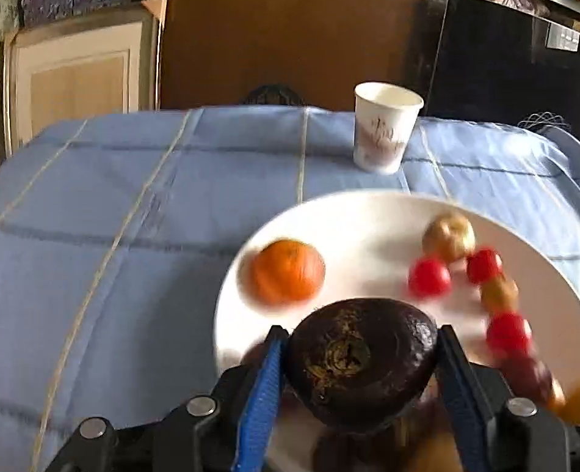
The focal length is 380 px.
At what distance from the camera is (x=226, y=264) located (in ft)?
0.942

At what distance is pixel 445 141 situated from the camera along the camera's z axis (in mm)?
458

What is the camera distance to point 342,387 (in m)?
0.101

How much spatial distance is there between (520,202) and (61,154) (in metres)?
0.562

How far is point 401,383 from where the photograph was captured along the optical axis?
98 mm

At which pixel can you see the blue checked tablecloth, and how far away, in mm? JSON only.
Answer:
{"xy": [91, 238], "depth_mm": 304}

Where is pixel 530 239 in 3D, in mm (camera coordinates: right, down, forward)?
(240, 3, 322)

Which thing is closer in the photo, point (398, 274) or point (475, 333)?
point (475, 333)

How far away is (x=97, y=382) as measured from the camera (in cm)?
20.5

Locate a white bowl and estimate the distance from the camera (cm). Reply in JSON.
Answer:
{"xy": [366, 219], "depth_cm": 29.8}

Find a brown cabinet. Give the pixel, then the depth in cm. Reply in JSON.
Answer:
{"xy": [281, 42], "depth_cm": 105.5}

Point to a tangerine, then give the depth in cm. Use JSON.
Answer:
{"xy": [287, 271], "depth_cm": 22.5}

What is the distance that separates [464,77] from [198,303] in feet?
3.623

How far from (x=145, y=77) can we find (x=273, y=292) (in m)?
1.060

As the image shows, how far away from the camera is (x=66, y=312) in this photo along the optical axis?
0.243 meters

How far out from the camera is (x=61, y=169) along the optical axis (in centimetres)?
38.3

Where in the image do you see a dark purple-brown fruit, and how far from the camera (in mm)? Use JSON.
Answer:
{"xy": [363, 360], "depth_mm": 104}

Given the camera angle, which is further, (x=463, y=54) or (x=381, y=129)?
(x=463, y=54)

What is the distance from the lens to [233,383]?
0.299 feet

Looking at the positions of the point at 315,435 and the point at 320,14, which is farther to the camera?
the point at 320,14

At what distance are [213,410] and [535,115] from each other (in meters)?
1.372

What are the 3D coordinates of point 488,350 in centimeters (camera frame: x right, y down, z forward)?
(13.0, 7.7, 21.8)

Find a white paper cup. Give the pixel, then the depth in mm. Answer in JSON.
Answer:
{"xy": [387, 128], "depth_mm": 357}
